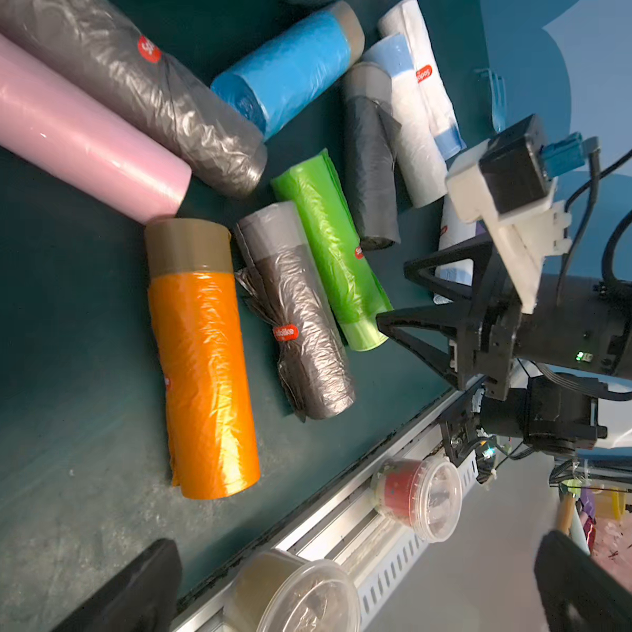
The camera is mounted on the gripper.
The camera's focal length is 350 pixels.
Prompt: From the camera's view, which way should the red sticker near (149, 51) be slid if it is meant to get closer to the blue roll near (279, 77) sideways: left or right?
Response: right

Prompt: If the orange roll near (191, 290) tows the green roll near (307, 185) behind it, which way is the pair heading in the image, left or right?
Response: left

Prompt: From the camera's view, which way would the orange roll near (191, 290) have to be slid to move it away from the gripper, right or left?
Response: left

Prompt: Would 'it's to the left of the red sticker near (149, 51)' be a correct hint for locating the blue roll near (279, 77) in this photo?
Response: no

